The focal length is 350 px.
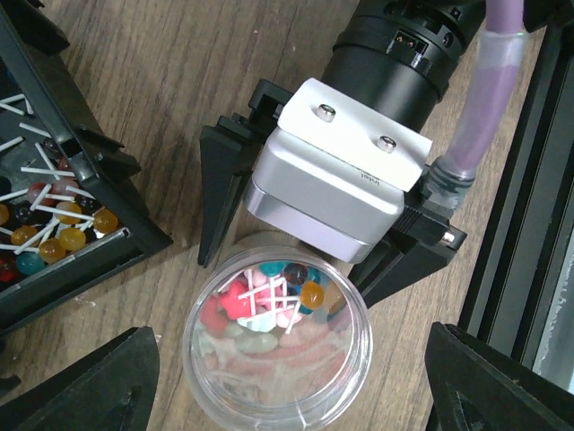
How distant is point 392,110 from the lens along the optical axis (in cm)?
15.0

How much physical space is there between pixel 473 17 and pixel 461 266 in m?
0.166

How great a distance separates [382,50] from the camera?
14.5 centimetres

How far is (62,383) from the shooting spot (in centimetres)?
6.4

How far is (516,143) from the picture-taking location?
256 mm

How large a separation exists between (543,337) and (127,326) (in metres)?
0.296

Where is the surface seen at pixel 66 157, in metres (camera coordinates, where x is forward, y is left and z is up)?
(0.150, 0.097, 0.026)

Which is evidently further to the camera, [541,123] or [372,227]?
[541,123]

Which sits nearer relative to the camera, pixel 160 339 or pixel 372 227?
pixel 372 227

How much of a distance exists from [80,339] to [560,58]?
1.285 ft

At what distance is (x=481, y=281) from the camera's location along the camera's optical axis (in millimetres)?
253

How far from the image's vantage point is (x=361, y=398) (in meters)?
0.248

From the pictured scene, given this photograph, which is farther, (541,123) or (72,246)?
(541,123)

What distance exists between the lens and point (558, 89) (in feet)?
0.834

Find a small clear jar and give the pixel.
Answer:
(276, 345)

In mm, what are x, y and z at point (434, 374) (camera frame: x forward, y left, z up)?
(89, -37, -40)

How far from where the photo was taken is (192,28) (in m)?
0.231

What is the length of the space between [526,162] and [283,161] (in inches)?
9.41
